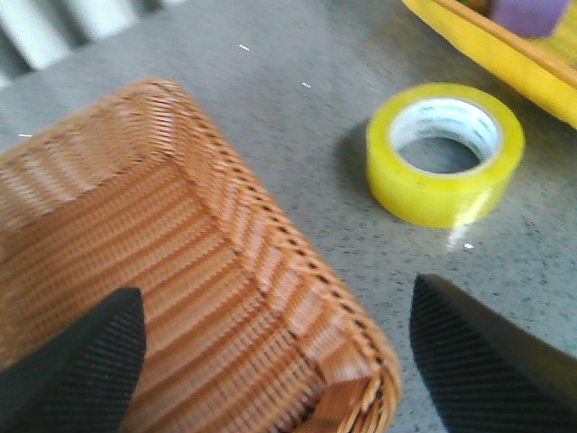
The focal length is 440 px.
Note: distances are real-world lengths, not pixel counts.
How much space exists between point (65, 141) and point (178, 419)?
24.5 centimetres

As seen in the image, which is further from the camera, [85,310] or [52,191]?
[52,191]

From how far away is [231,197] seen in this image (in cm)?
33.3

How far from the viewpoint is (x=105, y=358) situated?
85mm

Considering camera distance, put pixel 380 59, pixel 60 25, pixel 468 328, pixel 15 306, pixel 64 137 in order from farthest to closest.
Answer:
1. pixel 60 25
2. pixel 380 59
3. pixel 64 137
4. pixel 15 306
5. pixel 468 328

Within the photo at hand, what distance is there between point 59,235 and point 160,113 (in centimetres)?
13.7

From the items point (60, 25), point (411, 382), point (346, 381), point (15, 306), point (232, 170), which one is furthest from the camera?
point (60, 25)

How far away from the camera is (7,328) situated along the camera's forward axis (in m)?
0.34

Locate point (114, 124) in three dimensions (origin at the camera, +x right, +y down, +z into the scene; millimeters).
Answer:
(-155, -64, 395)

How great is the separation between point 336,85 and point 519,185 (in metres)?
0.20

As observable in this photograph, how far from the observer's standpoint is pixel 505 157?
315 mm

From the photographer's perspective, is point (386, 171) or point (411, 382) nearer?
point (411, 382)

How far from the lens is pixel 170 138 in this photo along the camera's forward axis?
40.7 cm

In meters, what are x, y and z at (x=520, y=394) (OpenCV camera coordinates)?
(0.035, 0.030, 0.067)

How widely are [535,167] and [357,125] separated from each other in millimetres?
153

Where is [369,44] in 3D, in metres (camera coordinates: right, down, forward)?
(0.087, -0.164, 0.480)

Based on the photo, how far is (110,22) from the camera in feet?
1.83

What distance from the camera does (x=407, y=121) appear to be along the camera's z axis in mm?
371

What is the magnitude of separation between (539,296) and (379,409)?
15.5cm

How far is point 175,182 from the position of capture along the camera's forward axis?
395mm

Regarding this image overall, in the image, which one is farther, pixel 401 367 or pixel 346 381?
pixel 401 367

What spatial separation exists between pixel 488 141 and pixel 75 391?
34.2 centimetres

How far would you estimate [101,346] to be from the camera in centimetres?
8.3
